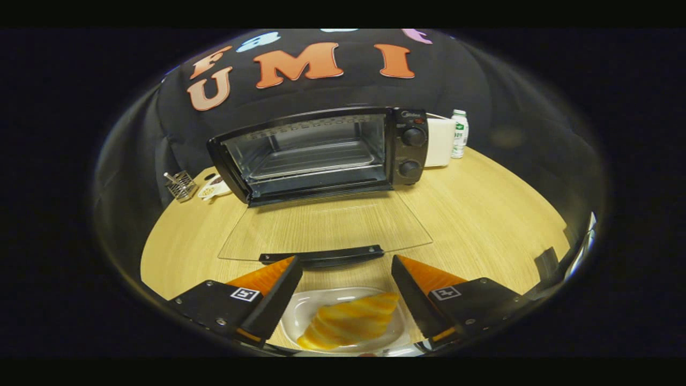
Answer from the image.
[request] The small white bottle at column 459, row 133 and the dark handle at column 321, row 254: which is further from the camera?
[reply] The small white bottle
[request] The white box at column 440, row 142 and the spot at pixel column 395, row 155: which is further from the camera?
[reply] The white box at column 440, row 142
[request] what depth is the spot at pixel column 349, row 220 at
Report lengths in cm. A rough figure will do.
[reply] 30 centimetres
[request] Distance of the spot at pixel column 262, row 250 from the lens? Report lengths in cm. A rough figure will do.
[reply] 26 centimetres
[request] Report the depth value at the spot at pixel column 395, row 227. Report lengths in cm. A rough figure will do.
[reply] 28 centimetres
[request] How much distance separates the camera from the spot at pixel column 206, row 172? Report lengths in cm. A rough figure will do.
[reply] 62 centimetres
